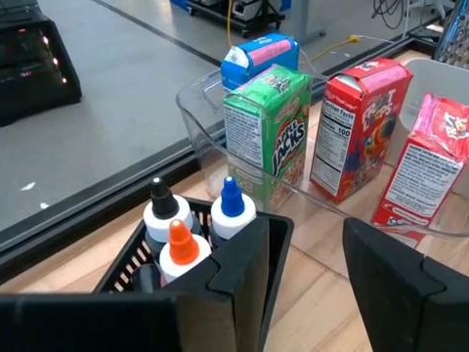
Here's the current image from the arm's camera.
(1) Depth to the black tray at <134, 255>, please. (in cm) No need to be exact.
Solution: 22 cm
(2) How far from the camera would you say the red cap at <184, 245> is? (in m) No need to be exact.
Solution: 0.16 m
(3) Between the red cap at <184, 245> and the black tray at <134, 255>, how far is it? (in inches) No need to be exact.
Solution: 3 in
